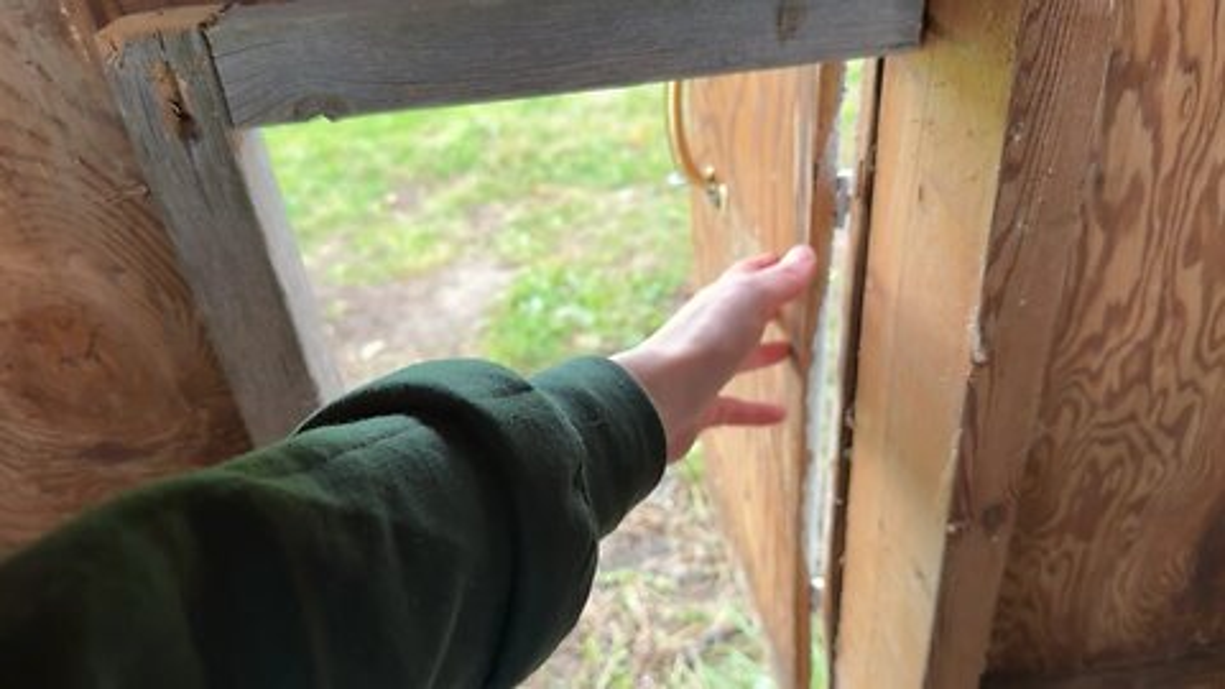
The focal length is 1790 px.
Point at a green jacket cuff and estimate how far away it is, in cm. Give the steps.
Pixel: (611, 435)
Edges: (583, 358), (636, 503)
Apparent size = √((636 − 583)² + (503 − 358)²) = 154 px
Physical size ≈ 8.5 cm
Distance from the camera = focal length × physical size / apparent size = 1790 × 8.5 / 154 = 98.8 cm
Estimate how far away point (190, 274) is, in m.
1.008
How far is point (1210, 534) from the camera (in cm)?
123.8
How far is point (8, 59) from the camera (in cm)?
93.7
